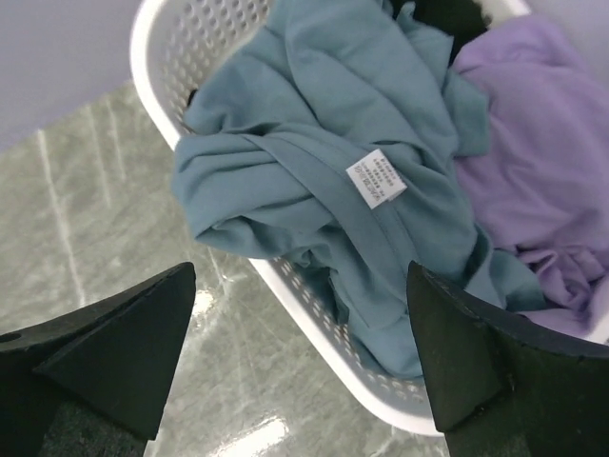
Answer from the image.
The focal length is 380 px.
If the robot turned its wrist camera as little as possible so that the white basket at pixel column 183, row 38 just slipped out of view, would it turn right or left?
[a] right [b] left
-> a
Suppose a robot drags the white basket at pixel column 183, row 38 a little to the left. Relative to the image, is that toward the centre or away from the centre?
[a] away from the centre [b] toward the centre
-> a
